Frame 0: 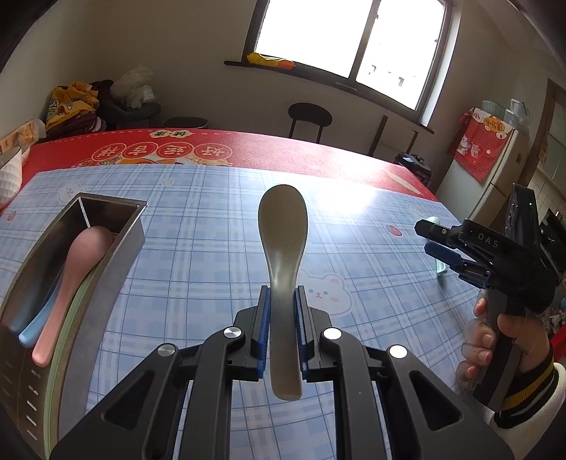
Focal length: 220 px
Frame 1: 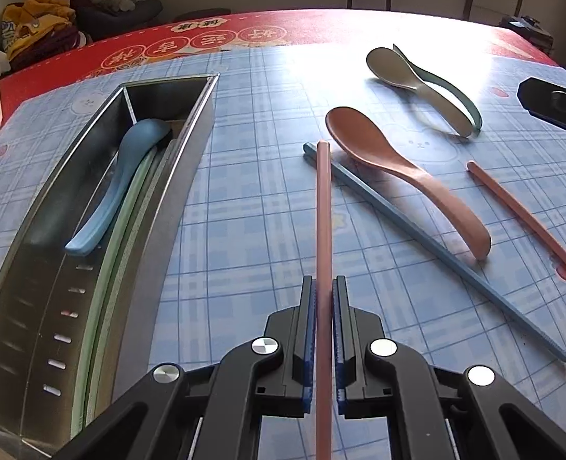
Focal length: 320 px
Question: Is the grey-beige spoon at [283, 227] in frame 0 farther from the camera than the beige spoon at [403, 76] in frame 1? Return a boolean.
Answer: False

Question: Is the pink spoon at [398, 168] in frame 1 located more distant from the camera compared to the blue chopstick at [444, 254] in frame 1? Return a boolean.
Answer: True

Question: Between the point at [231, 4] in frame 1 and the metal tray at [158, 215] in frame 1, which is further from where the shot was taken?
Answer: The point at [231, 4] in frame 1.

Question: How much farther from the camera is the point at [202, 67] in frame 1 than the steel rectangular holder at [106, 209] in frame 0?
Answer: 0.176 m.

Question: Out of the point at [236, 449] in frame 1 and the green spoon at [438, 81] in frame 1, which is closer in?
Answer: The point at [236, 449] in frame 1.

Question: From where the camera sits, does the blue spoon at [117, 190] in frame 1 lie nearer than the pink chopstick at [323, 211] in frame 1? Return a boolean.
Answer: False

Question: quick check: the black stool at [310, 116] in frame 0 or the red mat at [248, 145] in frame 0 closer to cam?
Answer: The red mat.

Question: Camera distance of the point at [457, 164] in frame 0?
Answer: 1.273 m.

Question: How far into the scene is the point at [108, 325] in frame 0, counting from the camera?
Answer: 0.114 m.

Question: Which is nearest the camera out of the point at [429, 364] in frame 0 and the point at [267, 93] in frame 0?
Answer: The point at [429, 364] in frame 0.

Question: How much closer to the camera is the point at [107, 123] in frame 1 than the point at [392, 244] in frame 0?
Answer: 0.055 m.

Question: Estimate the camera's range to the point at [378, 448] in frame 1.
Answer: 0.111 m.

